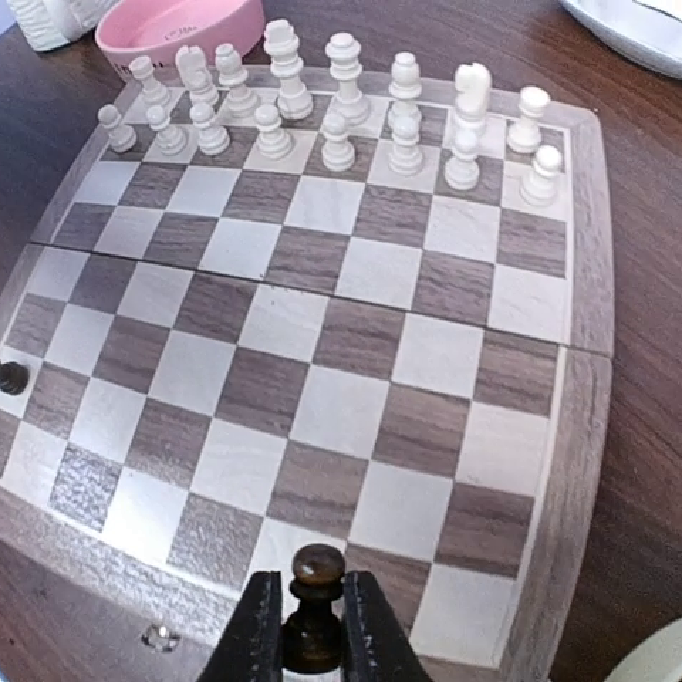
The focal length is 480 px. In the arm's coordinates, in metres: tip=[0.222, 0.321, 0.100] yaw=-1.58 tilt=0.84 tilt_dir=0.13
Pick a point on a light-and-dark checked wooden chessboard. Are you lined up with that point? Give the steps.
Light-and-dark checked wooden chessboard: at (286, 354)
Going straight down, the gripper lands at: (311, 595)
Error right in the image ≈ -0.019 m
Error up in the image ≈ 0.081 m
Image right, in the arm's axes = (cos(yaw), sin(yaw)) = (cos(-1.58), sin(-1.58)) = (-0.009, -1.000)
Image up, in the arm's axes = (-sin(yaw), cos(yaw)) = (1.000, -0.009)
Move = error right · image right + error up · image up = -0.019 · (-0.009, -1.000) + 0.081 · (1.000, -0.009) = (0.081, 0.018) m
Target = tip + move = (0.222, 0.321) + (0.081, 0.018) = (0.303, 0.339) m
Length of the move = √(0.081² + 0.018²) = 0.083 m
Lined up (within 0.02 m)? 0.083 ≥ 0.02, so no
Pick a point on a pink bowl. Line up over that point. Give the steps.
Pink bowl: at (137, 27)
Going straight down, the gripper lands at: (311, 595)
Error right in the image ≈ -0.149 m
Error up in the image ≈ 0.380 m
Image right, in the arm's axes = (cos(yaw), sin(yaw)) = (cos(-1.58), sin(-1.58)) = (-0.009, -1.000)
Image up, in the arm's axes = (-sin(yaw), cos(yaw)) = (1.000, -0.009)
Move = error right · image right + error up · image up = -0.149 · (-0.009, -1.000) + 0.380 · (1.000, -0.009) = (0.381, 0.146) m
Target = tip + move = (0.222, 0.321) + (0.381, 0.146) = (0.603, 0.467) m
Length of the move = √(0.381² + 0.146²) = 0.408 m
Lined up before moving (within 0.02 m)? 0.408 ≥ 0.02, so no
